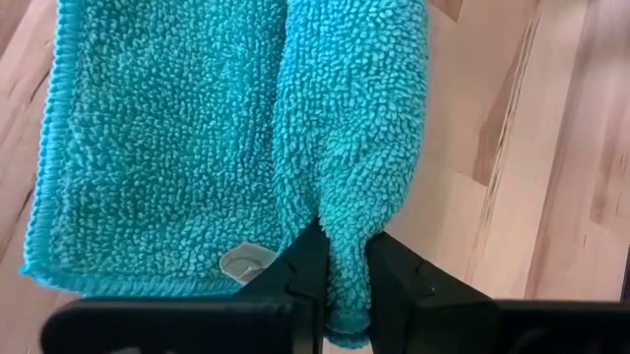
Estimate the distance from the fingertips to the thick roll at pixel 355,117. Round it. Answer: 4 cm
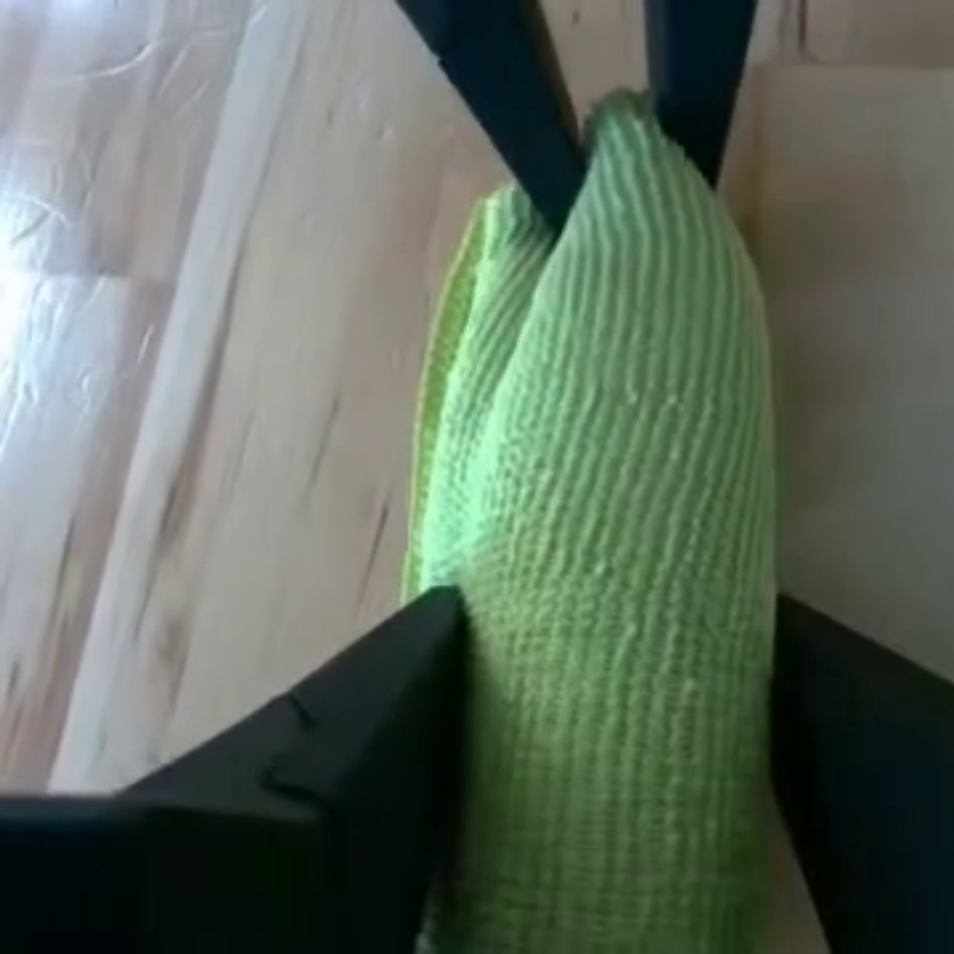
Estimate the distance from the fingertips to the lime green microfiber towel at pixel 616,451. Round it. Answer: 3 cm
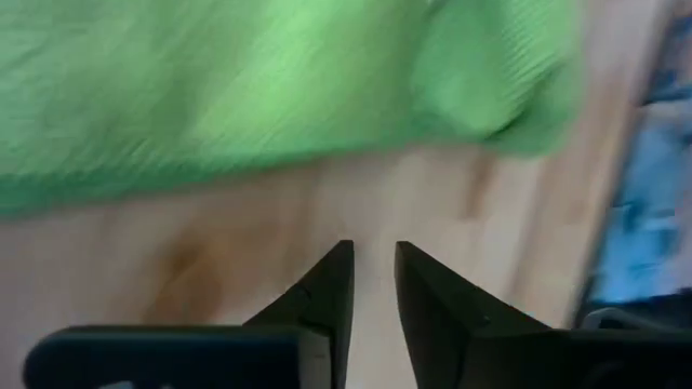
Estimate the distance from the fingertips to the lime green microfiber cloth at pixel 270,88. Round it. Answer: 6 cm
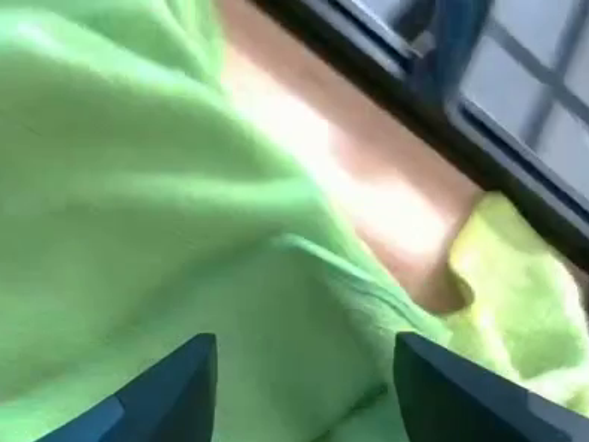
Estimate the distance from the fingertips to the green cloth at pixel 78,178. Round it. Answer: 11 cm
